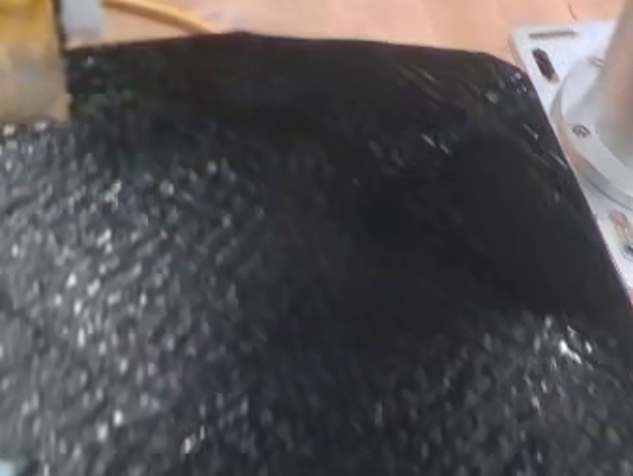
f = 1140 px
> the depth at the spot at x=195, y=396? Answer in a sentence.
The spot at x=195, y=396 sits 37.5cm from the camera.
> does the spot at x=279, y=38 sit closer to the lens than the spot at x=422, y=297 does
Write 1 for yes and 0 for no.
0
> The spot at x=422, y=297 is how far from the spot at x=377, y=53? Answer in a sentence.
From the spot at x=377, y=53 to the spot at x=422, y=297 it is 12.9cm.
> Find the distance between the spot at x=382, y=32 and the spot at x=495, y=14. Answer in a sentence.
As the crow flies, the spot at x=382, y=32 to the spot at x=495, y=14 is 6.7cm.
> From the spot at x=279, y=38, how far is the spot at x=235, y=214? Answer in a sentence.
A straight line from the spot at x=279, y=38 to the spot at x=235, y=214 would be 10.4cm long.
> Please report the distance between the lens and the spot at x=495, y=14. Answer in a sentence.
The spot at x=495, y=14 appears at a camera distance of 62.7cm.
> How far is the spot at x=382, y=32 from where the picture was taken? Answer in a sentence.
Seen from the camera, the spot at x=382, y=32 lies at a depth of 61.0cm.
